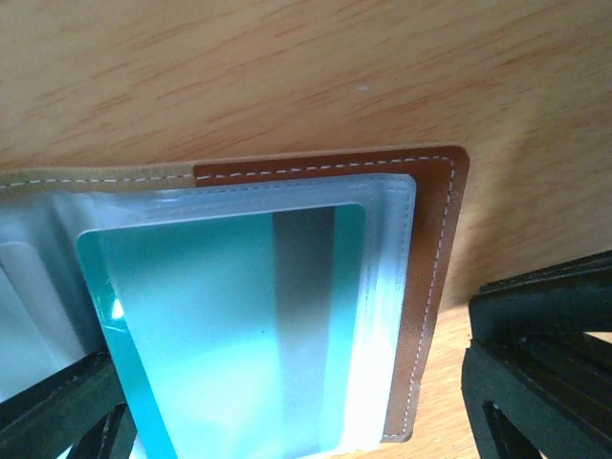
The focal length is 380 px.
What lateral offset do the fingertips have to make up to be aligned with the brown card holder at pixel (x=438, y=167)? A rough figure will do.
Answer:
1 in to the right.
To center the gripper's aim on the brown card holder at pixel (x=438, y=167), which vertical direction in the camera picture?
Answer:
Up.
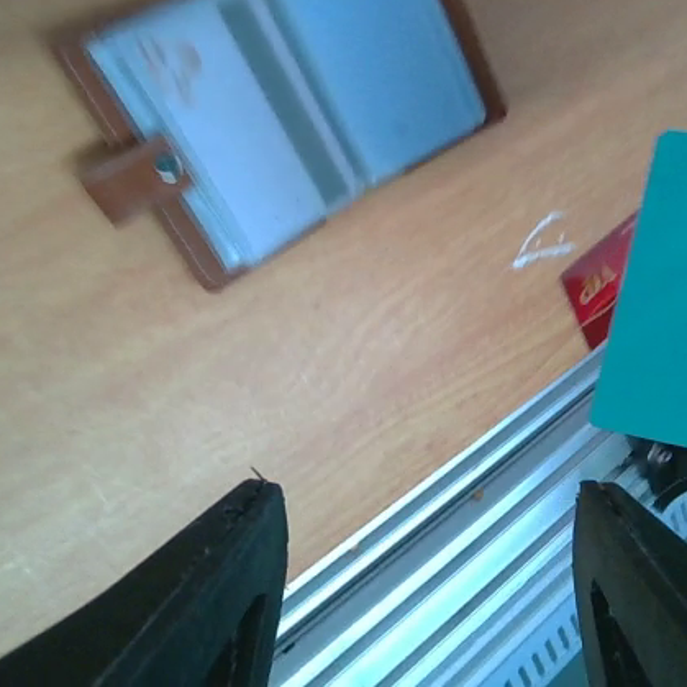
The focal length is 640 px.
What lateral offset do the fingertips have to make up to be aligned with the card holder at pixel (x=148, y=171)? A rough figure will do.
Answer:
4 in to the left.
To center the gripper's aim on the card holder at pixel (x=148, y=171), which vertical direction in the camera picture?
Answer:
Up.
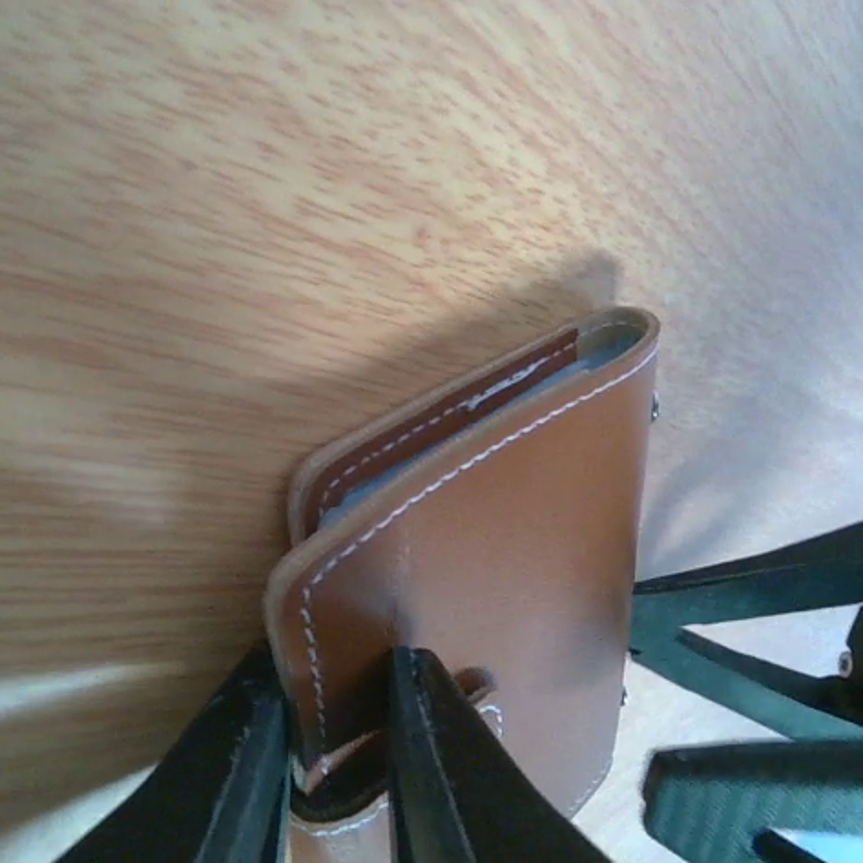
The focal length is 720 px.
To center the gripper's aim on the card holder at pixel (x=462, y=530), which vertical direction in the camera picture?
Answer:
Up.
